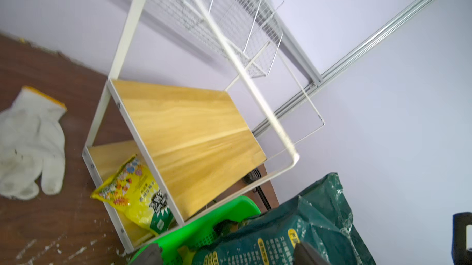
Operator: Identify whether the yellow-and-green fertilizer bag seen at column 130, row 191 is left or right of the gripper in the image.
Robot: left
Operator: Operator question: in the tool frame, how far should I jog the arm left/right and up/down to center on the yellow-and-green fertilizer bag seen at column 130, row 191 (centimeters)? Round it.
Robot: 17 centimeters left and 12 centimeters down
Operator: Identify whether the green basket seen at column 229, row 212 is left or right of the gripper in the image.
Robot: right
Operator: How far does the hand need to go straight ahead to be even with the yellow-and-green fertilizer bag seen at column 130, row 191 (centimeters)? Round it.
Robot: 19 centimeters
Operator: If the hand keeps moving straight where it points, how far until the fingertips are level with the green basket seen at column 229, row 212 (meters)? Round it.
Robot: 0.27 meters
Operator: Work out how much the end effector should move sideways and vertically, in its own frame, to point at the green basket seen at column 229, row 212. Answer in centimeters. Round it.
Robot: 1 centimeter right and 24 centimeters down
